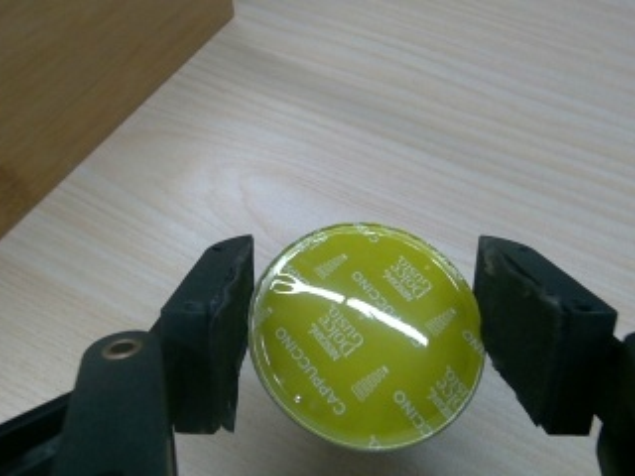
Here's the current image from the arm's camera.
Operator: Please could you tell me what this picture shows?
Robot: It shows a green cappuccino coffee capsule between the black fingers of a gripper, above a light wood-grain surface.
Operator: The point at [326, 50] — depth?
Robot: 22.5cm
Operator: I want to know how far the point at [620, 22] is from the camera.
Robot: 25.0cm
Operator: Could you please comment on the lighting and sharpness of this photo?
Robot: Slightly dim and soft, with some glare
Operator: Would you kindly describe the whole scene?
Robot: A round, shiny yellow-green coffee capsule lid printed with "Cappuccino" and "Dolce Gusto" sits between the two black jaws of a gripper. Below is a pale surface with a wood-grain pattern. A brown wooden-looking object or surface fills the upper left corner.
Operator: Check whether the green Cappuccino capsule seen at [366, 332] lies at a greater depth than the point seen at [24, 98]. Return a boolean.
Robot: false
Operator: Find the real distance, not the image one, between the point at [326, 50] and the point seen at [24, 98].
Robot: 13.9cm
